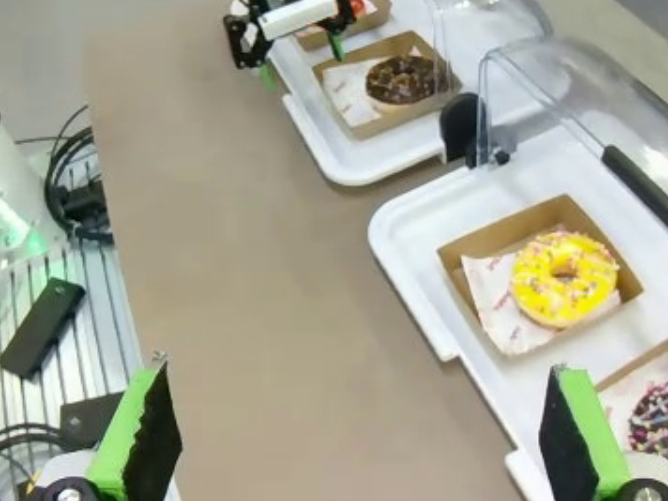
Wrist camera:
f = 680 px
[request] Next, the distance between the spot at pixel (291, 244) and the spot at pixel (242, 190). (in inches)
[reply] Around 4.1 in
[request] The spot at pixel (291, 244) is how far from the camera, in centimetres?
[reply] Around 69.4 cm
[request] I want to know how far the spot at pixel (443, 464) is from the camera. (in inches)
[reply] Around 20.8 in
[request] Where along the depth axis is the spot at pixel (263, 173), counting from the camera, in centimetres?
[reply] Around 76.1 cm
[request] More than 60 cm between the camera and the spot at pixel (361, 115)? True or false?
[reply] True
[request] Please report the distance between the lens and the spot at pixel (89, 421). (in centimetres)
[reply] Around 75.8 cm
